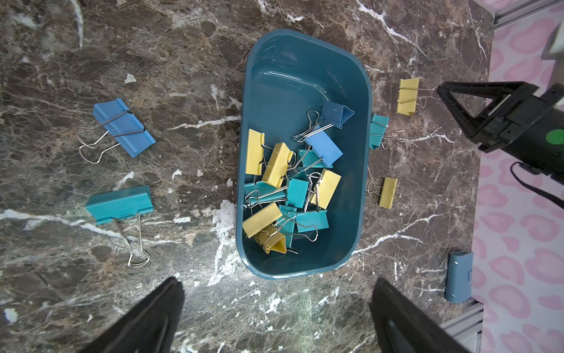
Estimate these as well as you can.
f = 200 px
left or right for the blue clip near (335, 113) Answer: right
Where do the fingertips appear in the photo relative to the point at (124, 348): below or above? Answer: above
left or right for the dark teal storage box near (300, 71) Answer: right
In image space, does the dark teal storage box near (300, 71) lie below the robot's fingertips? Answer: no
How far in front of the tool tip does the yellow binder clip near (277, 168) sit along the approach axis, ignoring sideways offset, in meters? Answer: around 0.165 m
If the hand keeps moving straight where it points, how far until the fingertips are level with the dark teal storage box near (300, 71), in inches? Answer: around 9.1 in
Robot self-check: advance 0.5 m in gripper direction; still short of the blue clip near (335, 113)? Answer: no
